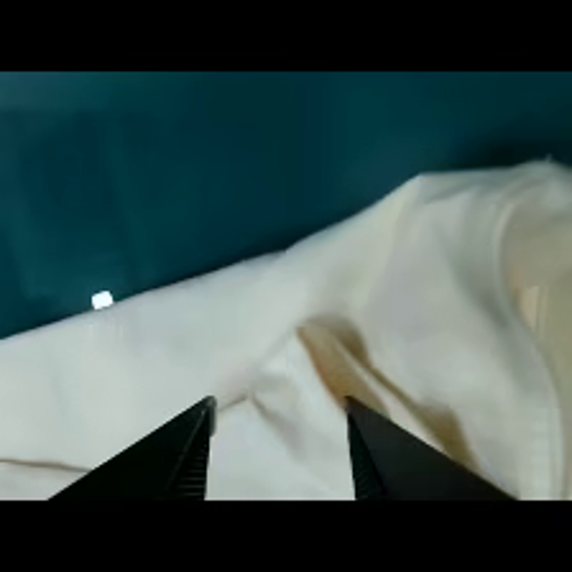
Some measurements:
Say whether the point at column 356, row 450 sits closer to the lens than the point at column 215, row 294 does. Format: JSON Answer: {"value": true}
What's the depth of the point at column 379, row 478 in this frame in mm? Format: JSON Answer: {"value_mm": 128}
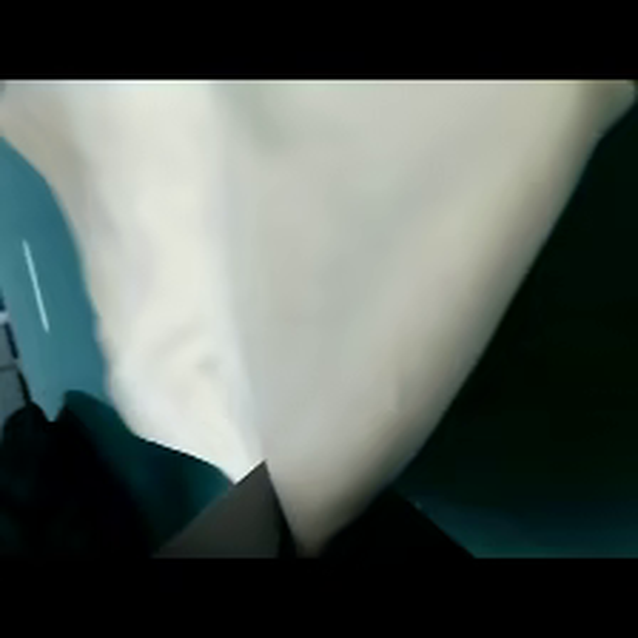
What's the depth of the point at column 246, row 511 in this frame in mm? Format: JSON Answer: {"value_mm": 126}
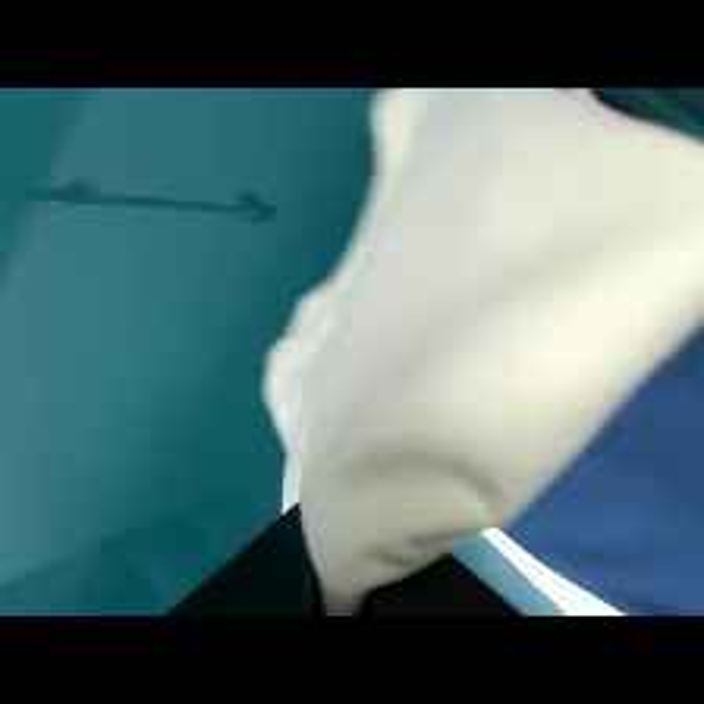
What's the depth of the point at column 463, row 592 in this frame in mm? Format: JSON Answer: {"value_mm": 114}
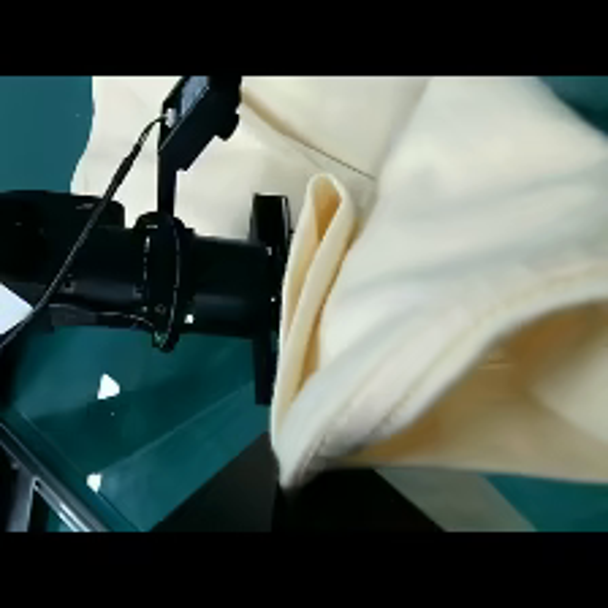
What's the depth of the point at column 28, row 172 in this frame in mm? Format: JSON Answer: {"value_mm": 633}
